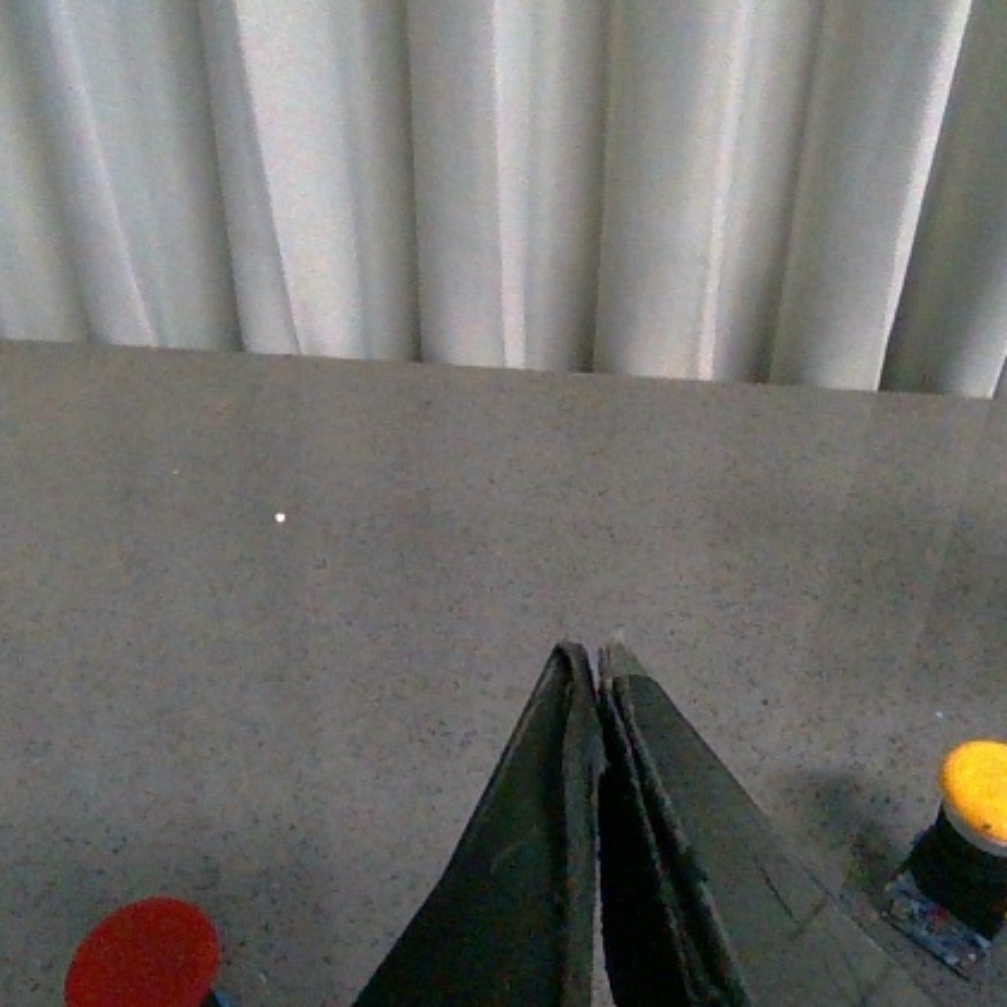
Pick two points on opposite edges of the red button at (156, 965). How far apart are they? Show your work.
Actual span ≈ 3.5 cm
Endpoints: (70, 965), (218, 965)
Span in the image = 218 - 70 = 148 px
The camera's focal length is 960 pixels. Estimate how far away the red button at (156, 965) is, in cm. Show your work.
Depth = focal length · actual span / span in the image = 960 · 3.5 / 148 = 22.7 cm
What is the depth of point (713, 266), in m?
0.654
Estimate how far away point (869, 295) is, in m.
0.644
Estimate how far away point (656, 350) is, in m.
0.686
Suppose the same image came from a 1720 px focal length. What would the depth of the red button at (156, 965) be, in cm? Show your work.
Depth = focal length · actual span / span in the image = 1720 · 3.5 / 148 = 40.7 cm
